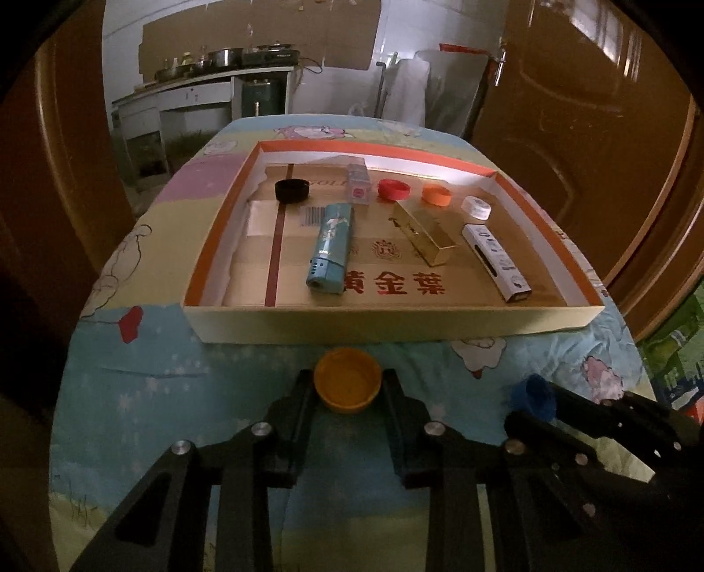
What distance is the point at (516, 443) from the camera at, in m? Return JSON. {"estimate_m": 0.064}
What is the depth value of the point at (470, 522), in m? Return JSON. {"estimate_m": 0.041}
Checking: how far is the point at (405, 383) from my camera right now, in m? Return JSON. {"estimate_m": 0.131}
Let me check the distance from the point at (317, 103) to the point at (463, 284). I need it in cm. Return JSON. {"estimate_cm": 197.4}
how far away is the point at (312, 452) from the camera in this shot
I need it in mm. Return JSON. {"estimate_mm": 107}
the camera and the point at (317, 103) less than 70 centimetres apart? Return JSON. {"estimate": false}
